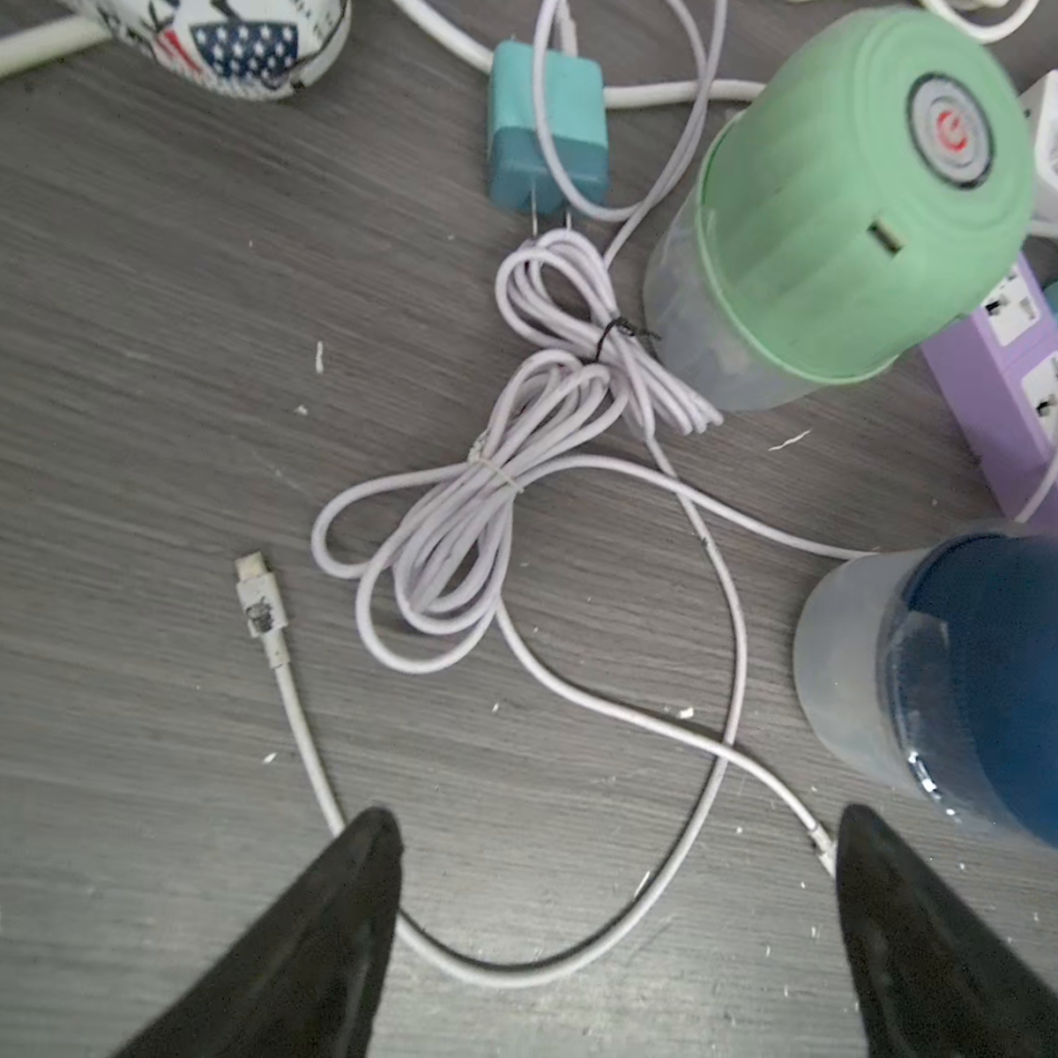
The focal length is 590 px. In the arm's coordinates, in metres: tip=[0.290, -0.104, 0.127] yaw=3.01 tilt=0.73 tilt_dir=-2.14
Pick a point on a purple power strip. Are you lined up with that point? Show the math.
Purple power strip: pixel (996, 358)
Going straight down, the gripper lands at: (484, 729)
Error right in the image ≈ 0.212 m
Error up in the image ≈ 0.140 m
Image right, in the arm's axes = (cos(yaw), sin(yaw)) = (cos(3.01), sin(3.01)) = (-0.991, 0.131)
Image up, in the arm's axes = (-sin(yaw), cos(yaw)) = (-0.131, -0.991)
Move = error right × image right + error up × image up = 0.212 × (-0.991, 0.131) + 0.140 × (-0.131, -0.991) = (-0.228, -0.111) m
Goal = tip + move = (0.290, -0.104) + (-0.228, -0.111) = (0.062, -0.215) m
Length of the move = √((-0.228)² + (-0.111)²) = 0.254 m
Lined up (within 0.02 m)? 0.254 ≥ 0.02, so no
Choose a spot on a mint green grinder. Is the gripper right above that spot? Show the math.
Mint green grinder: pixel (849, 226)
Going straight down, the gripper lands at: (484, 729)
Error right in the image ≈ 0.066 m
Error up in the image ≈ 0.122 m
Image right, in the arm's axes = (cos(yaw), sin(yaw)) = (cos(3.01), sin(3.01)) = (-0.991, 0.131)
Image up, in the arm's axes = (-sin(yaw), cos(yaw)) = (-0.131, -0.991)
Move = error right × image right + error up × image up = 0.066 × (-0.991, 0.131) + 0.122 × (-0.131, -0.991) = (-0.081, -0.112) m
Goal = tip + move = (0.290, -0.104) + (-0.081, -0.112) = (0.209, -0.216) m
Length of the move = √((-0.081)² + (-0.112)²) = 0.138 m
Lined up (within 0.02 m)? 0.138 ≥ 0.02, so no
